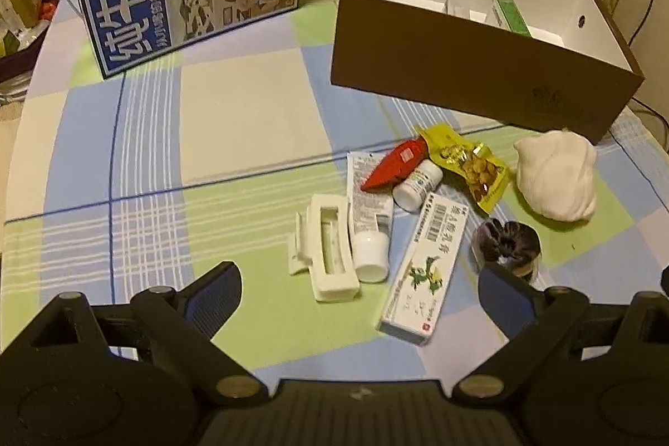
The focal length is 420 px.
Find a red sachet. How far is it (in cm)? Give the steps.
Position in the image: (399, 165)
Edge pixels: (370, 191), (424, 139)
Span in the image = sqrt((424 - 370)**2 + (191 - 139)**2) = 75 px
True span ~ 6.9 cm
Distance from the camera = focal length * true span / span in the image = 420 * 6.9 / 75 = 38.6 cm
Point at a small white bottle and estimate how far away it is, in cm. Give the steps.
Position in the image: (418, 187)
Edge pixels: (401, 207), (433, 163)
Span in the image = sqrt((433 - 401)**2 + (207 - 163)**2) = 54 px
True span ~ 5.0 cm
Distance from the camera = focal length * true span / span in the image = 420 * 5.0 / 54 = 38.9 cm
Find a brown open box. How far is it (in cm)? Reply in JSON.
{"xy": [482, 59], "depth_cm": 39.8}
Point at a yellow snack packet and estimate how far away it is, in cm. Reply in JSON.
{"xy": [468, 165], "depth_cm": 39.3}
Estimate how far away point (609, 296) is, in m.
0.333
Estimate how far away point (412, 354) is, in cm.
28.8
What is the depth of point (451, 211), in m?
0.347
